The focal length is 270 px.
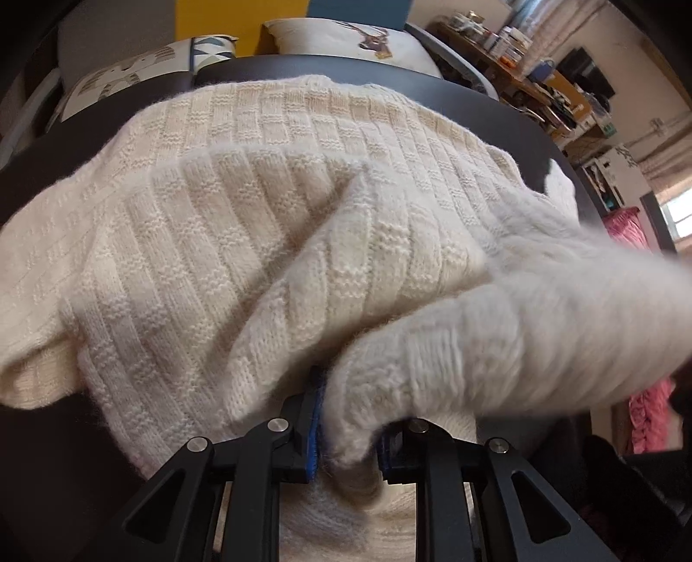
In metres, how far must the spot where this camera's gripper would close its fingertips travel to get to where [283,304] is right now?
0.049

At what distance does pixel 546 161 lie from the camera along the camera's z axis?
404 mm

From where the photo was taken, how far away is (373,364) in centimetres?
8.9

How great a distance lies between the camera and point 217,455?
0.063 meters

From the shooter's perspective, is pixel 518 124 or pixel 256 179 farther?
pixel 518 124

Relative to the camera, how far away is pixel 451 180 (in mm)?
203

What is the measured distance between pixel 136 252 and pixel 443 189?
0.717 feet

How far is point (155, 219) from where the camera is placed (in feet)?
0.373

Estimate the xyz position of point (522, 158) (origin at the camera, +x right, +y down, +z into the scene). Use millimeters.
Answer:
(320, -259, 349)

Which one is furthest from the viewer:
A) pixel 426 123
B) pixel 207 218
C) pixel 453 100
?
pixel 453 100

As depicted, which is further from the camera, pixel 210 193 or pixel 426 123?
pixel 426 123

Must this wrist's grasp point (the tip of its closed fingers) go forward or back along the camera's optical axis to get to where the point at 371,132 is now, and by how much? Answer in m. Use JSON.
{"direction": "forward", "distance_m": 0.056}

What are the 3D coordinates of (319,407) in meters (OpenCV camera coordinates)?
(-0.009, 0.038, 0.090)

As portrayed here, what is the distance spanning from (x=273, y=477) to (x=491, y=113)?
62.0 cm

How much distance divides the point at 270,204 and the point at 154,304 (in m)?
0.080

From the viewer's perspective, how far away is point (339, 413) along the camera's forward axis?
84 mm

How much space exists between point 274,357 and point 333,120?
18.7 centimetres

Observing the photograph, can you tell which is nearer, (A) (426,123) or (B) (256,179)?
(B) (256,179)

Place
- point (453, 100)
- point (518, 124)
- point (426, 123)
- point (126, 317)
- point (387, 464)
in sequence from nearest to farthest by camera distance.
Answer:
1. point (387, 464)
2. point (126, 317)
3. point (426, 123)
4. point (453, 100)
5. point (518, 124)

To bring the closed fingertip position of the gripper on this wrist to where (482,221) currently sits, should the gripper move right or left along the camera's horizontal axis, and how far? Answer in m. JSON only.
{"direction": "right", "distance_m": 0.116}

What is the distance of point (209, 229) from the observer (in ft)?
0.403

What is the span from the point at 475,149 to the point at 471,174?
0.060 m

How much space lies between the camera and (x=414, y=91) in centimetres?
30.2

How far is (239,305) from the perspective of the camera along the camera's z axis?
0.395 ft

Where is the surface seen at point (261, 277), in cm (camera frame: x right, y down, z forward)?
(-4.1, -1.2, 12.6)

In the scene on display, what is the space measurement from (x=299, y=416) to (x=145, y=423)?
0.089 m

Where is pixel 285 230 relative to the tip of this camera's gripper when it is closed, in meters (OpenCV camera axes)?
(-0.031, -0.072, 0.005)
